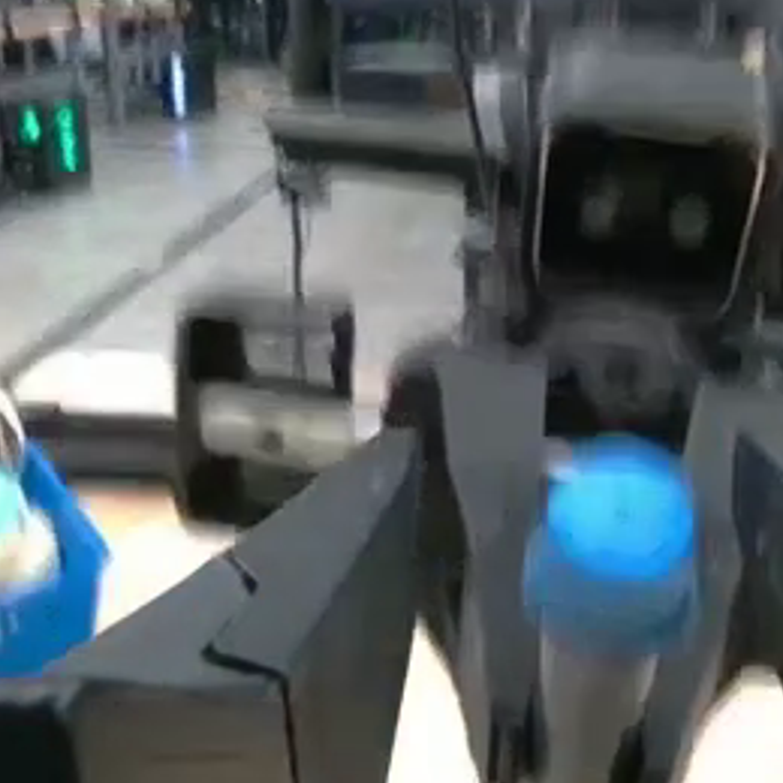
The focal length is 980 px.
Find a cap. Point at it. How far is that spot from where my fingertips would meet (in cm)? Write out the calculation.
Where the fingertips would meet: at (574, 460), depth ≈ 11.0 cm
Cap: at (612, 516), depth ≈ 10.0 cm
Ahead = object depth - fingertip depth = 10.0 - 11.0 = -1.0 cm
Right of the fingertips ≈ 0.3 cm
Down from the fingertips ≈ 0.4 cm
Distance = √(ahead² + right² + down²) = √((-1.0)² + 0.3² + 0.4²) = 1.1 cm
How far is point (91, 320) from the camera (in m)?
3.083
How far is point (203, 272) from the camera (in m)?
3.470
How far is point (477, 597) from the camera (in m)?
0.146
